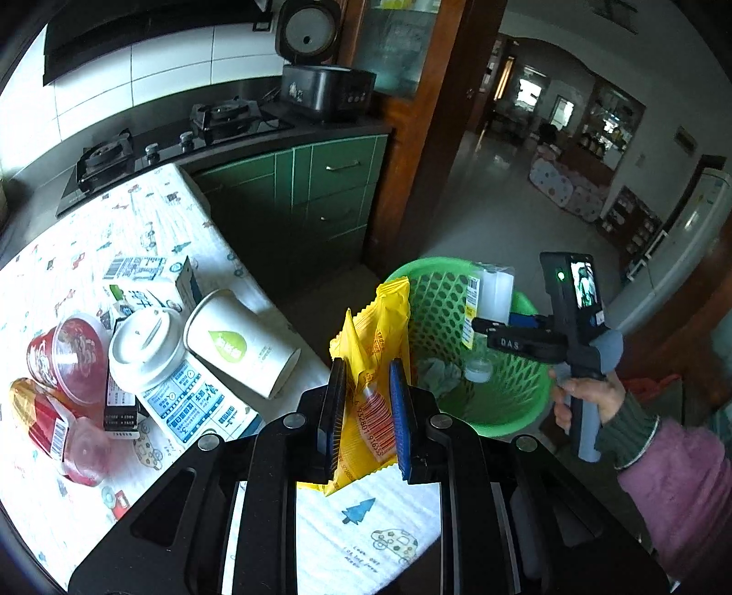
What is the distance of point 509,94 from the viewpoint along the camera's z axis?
375.9 centimetres

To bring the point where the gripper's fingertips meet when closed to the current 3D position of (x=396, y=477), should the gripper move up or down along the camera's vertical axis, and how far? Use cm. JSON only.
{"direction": "down", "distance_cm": 11.9}

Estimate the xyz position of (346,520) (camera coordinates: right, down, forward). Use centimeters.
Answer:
(-1.8, 17.9, 17.3)

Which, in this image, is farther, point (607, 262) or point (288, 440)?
point (607, 262)

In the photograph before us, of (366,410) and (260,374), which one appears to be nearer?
(366,410)

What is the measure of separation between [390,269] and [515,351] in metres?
1.188

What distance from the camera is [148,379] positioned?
0.168 meters

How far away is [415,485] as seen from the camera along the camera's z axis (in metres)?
0.200

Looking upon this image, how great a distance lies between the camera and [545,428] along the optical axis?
1.039 metres

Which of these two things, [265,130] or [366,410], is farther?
[265,130]

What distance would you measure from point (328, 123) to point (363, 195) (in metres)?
0.345

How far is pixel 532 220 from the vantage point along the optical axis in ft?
7.602

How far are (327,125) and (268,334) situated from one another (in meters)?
0.811

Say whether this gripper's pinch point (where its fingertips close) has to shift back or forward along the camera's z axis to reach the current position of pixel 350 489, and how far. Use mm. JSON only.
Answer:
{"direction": "forward", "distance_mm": 60}

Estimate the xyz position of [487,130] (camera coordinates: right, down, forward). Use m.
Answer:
(2.253, -3.132, 4.379)

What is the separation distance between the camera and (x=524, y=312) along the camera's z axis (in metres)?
0.399

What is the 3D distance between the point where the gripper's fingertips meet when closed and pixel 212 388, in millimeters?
139

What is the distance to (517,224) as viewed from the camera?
2.182m

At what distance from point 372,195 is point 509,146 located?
15.381 ft

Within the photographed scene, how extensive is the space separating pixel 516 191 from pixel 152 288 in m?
3.330

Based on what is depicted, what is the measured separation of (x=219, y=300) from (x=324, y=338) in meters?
0.960

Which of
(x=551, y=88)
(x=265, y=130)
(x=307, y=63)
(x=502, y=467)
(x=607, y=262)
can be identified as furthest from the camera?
(x=551, y=88)

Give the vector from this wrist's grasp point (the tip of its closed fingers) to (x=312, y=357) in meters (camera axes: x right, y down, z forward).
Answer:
(-0.054, 0.025, 0.136)

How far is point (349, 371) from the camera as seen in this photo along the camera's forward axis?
0.111 meters

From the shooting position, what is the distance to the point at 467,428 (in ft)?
0.243

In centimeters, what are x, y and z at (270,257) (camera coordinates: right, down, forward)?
(-35.1, -13.4, 96.3)

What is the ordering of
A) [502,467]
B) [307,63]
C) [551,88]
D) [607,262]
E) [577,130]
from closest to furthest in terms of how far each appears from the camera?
[502,467] → [307,63] → [607,262] → [577,130] → [551,88]
